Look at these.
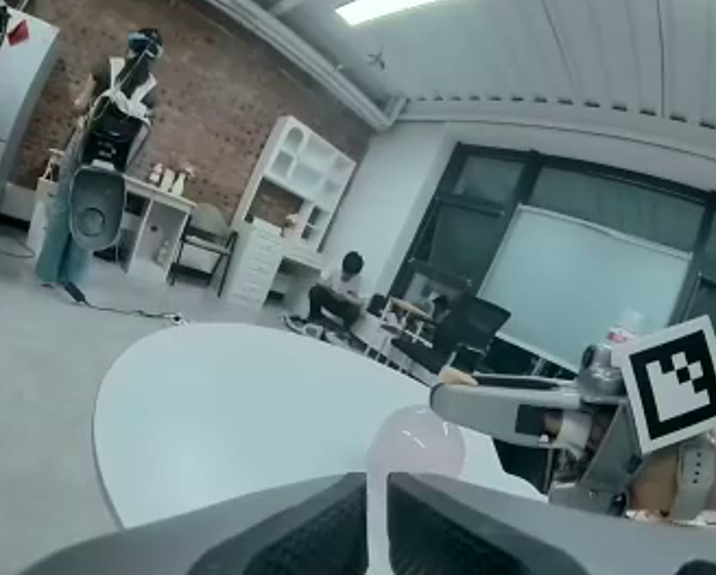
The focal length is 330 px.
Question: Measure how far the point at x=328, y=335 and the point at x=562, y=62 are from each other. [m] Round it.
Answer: roughly 3.0 m

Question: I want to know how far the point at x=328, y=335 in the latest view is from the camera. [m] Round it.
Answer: roughly 3.0 m

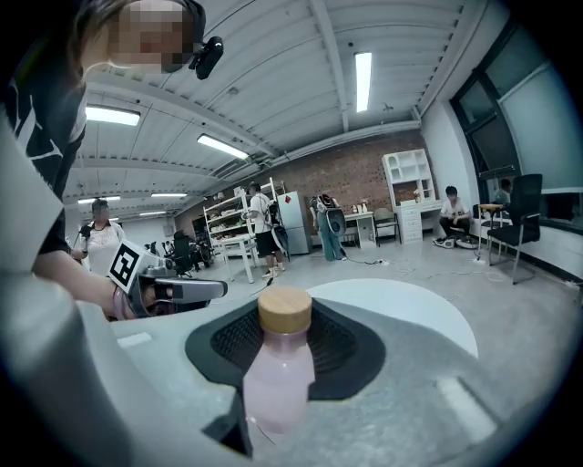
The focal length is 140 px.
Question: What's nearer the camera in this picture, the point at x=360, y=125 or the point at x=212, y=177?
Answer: the point at x=360, y=125

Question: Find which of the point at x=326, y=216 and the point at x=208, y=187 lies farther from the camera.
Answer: the point at x=208, y=187

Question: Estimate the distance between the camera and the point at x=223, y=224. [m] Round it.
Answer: roughly 4.5 m

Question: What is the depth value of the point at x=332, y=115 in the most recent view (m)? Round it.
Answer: roughly 2.3 m

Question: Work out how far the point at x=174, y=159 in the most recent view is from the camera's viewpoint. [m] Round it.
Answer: roughly 2.5 m

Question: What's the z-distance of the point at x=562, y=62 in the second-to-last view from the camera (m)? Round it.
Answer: roughly 2.0 m

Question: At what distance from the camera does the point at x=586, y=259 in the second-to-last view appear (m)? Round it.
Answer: roughly 2.5 m

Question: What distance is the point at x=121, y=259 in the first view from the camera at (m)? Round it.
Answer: roughly 2.7 m

